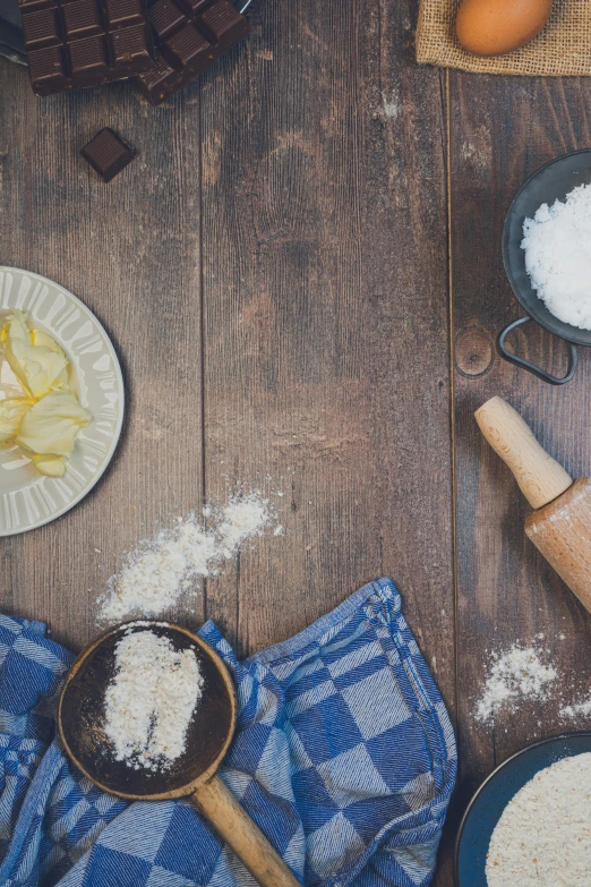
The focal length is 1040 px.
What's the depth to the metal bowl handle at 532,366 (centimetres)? The depth is 50.7 cm.
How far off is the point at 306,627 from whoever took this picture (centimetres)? It's about 55.3 cm away.
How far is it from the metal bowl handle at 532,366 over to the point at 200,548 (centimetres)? About 19.6 cm, straight-line.
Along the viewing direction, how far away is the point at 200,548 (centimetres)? It's about 55.4 cm away.
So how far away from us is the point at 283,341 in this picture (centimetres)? It's roughly 55.4 cm from the lens.
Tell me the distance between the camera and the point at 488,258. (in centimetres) Roughly 54.8 cm from the viewpoint.
